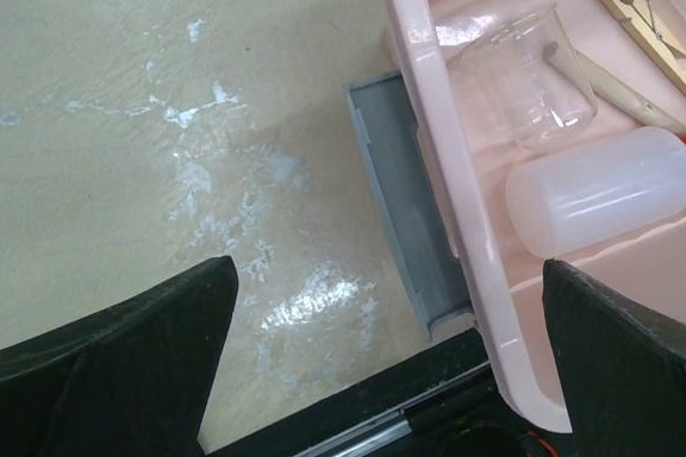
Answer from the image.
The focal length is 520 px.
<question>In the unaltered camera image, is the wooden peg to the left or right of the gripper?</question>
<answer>right</answer>
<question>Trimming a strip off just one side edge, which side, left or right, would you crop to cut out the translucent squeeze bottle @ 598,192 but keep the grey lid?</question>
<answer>right</answer>
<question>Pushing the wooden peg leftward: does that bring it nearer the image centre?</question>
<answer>yes</answer>
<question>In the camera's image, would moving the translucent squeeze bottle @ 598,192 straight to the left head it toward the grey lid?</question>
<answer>yes</answer>
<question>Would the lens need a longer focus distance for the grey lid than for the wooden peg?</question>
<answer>no</answer>
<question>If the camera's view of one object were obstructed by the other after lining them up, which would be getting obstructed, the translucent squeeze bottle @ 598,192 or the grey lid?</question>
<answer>the translucent squeeze bottle</answer>
